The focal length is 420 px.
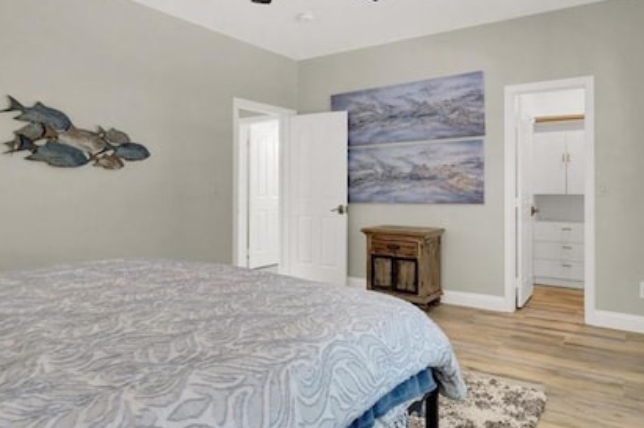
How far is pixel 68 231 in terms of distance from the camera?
3.40m

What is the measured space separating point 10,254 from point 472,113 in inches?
145

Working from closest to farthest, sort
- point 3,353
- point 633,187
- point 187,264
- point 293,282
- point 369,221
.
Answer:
point 3,353, point 293,282, point 187,264, point 633,187, point 369,221

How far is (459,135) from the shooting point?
3883 mm

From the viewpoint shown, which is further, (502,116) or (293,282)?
(502,116)

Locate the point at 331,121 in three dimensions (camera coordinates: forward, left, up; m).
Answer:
(4.65, -0.13, 1.02)

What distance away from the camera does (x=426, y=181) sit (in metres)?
4.12

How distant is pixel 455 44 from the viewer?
3861 mm

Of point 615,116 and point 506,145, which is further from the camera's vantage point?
point 506,145

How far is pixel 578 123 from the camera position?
4619mm

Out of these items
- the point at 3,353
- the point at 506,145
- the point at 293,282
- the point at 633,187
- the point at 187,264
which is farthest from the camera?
the point at 506,145

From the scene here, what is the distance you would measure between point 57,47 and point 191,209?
158 cm

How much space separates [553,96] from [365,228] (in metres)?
2.95

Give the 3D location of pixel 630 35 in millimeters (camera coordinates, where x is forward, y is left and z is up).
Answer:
(2964, -2449, 1421)

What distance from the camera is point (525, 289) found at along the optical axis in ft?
13.3

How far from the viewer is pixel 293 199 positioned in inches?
197

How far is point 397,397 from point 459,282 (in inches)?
110

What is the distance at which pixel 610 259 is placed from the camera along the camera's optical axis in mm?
3166

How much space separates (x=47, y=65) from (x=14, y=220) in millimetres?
1087

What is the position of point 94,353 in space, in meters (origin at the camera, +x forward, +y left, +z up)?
(1.20, 0.56, -0.35)

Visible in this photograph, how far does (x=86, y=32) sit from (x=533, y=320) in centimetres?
423

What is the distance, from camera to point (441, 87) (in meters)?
3.96

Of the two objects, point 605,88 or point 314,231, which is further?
point 314,231
